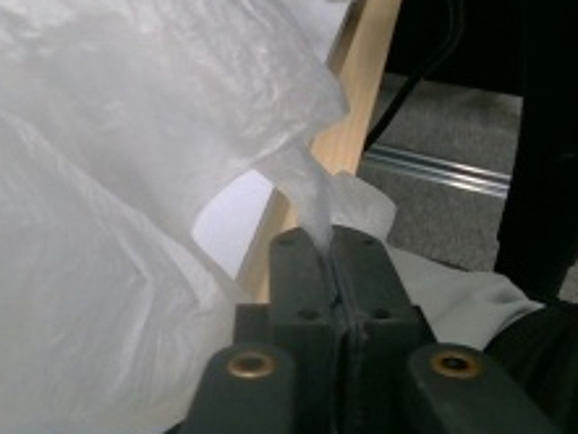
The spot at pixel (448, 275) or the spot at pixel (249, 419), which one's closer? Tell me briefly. the spot at pixel (249, 419)
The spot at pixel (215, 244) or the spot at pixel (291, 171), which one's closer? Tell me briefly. the spot at pixel (291, 171)
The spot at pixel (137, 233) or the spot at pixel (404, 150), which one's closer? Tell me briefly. the spot at pixel (137, 233)
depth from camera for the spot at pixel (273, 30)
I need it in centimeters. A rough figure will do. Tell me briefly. 17 cm from the camera.
